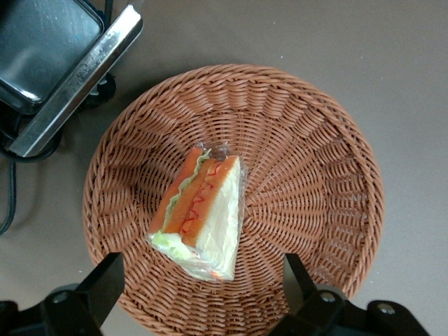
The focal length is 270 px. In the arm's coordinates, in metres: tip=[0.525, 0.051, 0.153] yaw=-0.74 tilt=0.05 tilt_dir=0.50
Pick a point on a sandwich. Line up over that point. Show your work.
Sandwich: pixel (204, 213)
Spot straight below the gripper: (207, 241)
Offset right in the image: about -0.003 m
Offset up in the image: about 0.016 m
Image right, in the arm's axes = (cos(yaw), sin(yaw)) = (cos(-0.74), sin(-0.74)) = (0.738, -0.674)
Image up, in the arm's axes = (-sin(yaw), cos(yaw)) = (0.674, 0.738)
Move = offset right * image right + offset up * image up = -0.003 * (0.738, -0.674) + 0.016 * (0.674, 0.738) = (0.009, 0.014) m
Target = tip + move = (0.525, 0.051) + (0.009, 0.014) = (0.534, 0.065) m
Distance to move = sqrt(0.009^2 + 0.014^2) = 0.017 m
Lined up before the move (within 0.02 m)? 0.017 < 0.02, so yes
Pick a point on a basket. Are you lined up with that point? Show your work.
Basket: pixel (308, 176)
Spot straight below the gripper: (207, 241)
Offset right in the image: about 0.105 m
Offset up in the image: about 0.030 m
Image right, in the arm's axes = (cos(yaw), sin(yaw)) = (cos(-0.74), sin(-0.74)) = (0.738, -0.674)
Image up, in the arm's axes = (-sin(yaw), cos(yaw)) = (0.674, 0.738)
Move = offset right * image right + offset up * image up = 0.105 * (0.738, -0.674) + 0.030 * (0.674, 0.738) = (0.098, -0.049) m
Target = tip + move = (0.525, 0.051) + (0.098, -0.049) = (0.623, 0.002) m
Distance to move = sqrt(0.098^2 + (-0.049)^2) = 0.110 m
Lined up (within 0.02 m)? 0.110 >= 0.02, so no
